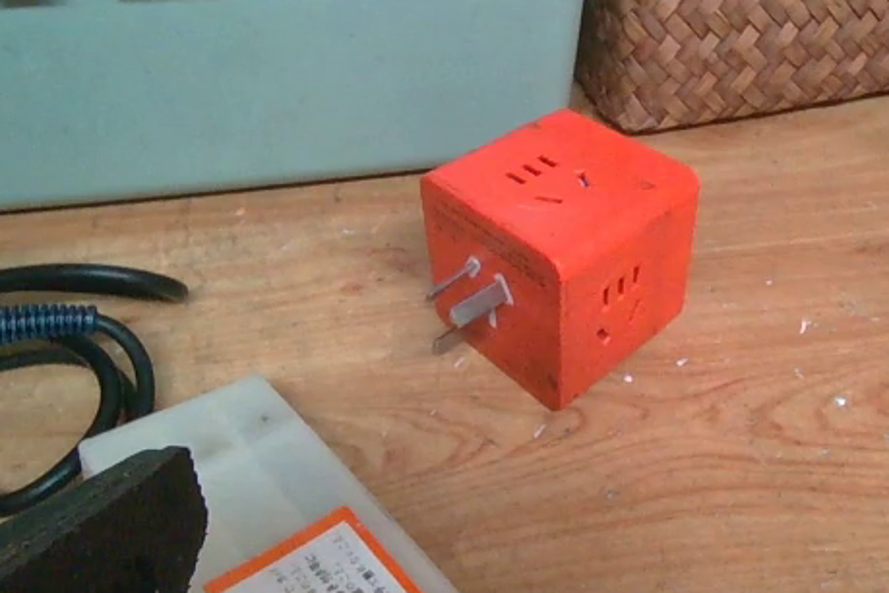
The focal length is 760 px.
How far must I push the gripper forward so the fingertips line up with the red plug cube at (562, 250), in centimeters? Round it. 10
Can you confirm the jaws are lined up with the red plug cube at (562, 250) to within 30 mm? yes
